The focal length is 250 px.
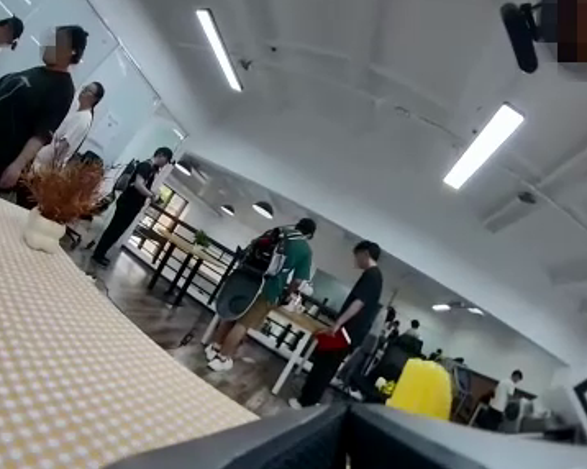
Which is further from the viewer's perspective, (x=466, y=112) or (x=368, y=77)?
(x=368, y=77)

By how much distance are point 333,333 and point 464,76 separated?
2.916m

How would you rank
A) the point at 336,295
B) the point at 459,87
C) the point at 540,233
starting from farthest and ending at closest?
the point at 336,295, the point at 540,233, the point at 459,87

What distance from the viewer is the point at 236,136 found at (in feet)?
14.356

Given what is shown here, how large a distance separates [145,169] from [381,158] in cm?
329.0

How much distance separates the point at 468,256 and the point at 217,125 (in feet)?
15.851

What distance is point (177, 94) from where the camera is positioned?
3.705m

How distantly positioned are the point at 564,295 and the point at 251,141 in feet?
19.773

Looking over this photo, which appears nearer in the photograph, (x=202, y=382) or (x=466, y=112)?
(x=202, y=382)

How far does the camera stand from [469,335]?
3740mm

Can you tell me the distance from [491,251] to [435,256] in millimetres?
969

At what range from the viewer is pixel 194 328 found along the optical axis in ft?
8.330

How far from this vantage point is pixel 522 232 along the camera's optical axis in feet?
9.153

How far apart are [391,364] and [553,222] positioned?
115.95 inches

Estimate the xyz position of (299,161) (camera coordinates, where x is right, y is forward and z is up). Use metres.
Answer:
(0.076, 4.010, 1.175)

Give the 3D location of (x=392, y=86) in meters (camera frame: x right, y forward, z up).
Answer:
(1.141, 2.763, 1.889)

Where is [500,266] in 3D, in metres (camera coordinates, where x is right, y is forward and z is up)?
(3.157, 2.966, -0.382)

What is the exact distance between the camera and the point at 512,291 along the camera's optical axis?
9.246 feet

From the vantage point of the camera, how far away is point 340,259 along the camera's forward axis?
193.79 inches

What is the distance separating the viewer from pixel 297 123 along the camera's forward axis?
13.865ft

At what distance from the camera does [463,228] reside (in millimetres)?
3249

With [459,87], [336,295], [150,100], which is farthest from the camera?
[336,295]

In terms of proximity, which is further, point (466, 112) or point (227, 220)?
point (227, 220)
